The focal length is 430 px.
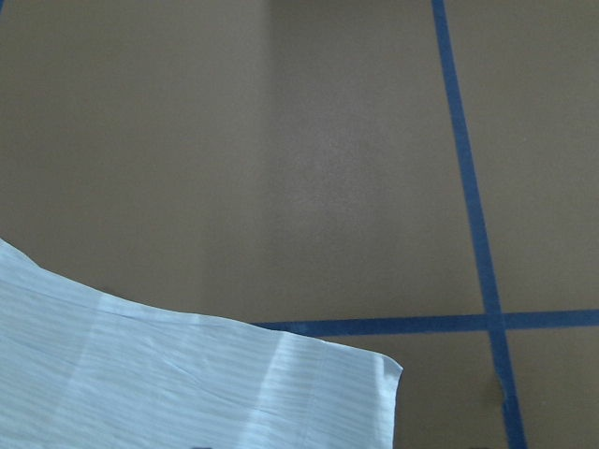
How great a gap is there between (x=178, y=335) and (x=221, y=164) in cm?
12.5

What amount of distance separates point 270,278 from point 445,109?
17.9 centimetres

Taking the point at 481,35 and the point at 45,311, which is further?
the point at 481,35

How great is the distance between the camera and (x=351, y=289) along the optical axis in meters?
0.279

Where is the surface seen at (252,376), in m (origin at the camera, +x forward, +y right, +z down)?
(0.264, -0.029, 0.093)

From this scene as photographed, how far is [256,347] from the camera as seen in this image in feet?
0.885

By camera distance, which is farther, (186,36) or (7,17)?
(7,17)

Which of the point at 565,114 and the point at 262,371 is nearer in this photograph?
the point at 262,371

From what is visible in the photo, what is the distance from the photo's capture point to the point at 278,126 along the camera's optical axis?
0.328m

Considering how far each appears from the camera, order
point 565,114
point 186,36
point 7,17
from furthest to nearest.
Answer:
1. point 7,17
2. point 186,36
3. point 565,114

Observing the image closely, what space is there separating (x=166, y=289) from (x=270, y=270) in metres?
0.071

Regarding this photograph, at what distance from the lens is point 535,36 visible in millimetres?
336

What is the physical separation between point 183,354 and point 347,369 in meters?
0.103

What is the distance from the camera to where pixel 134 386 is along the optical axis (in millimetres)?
268

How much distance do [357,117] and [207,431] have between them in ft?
0.772

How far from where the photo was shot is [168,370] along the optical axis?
0.883 feet

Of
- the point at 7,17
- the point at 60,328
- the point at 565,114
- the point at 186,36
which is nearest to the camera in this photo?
the point at 60,328

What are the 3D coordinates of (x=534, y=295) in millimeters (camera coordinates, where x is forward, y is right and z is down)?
(268, 145, 45)

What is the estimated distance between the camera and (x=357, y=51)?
0.346 m

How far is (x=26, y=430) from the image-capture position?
0.867ft

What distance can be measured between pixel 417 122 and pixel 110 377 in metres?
0.272

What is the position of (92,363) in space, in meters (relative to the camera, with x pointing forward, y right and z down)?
(0.276, -0.133, 0.090)

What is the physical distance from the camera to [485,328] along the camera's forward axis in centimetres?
26.4
